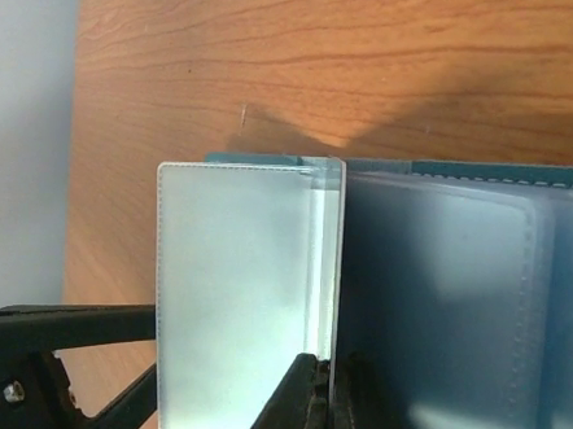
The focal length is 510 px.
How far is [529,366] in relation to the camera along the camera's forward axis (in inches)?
3.03

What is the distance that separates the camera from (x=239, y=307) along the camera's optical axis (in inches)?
5.35

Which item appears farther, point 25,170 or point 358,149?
point 25,170

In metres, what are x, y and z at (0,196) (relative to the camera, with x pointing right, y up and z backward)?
(-0.280, 0.018, -0.520)

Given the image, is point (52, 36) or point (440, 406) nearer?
point (440, 406)

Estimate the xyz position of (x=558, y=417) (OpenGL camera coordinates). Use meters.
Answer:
(0.042, -0.031, -0.075)

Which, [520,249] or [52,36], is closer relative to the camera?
[520,249]

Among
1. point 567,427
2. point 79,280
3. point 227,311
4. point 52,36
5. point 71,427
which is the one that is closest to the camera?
point 567,427

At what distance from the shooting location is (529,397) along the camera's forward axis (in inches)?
3.04

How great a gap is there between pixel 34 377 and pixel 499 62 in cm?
16.6

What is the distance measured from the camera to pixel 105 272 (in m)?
0.351

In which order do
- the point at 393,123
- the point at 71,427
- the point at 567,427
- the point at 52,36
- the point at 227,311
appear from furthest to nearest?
the point at 52,36
the point at 71,427
the point at 227,311
the point at 393,123
the point at 567,427

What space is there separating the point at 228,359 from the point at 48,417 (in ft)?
0.230

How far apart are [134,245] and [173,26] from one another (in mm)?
123

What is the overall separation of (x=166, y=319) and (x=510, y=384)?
10.5 cm

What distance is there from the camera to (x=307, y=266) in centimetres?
12.1

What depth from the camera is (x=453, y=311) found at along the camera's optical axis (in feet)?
0.282

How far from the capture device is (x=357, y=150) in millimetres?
124

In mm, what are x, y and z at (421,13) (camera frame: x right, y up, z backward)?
(29, 43, -104)

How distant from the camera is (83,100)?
418mm

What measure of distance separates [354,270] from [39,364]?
0.129 meters

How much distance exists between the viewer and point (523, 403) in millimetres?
78

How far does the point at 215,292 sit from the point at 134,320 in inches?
1.95
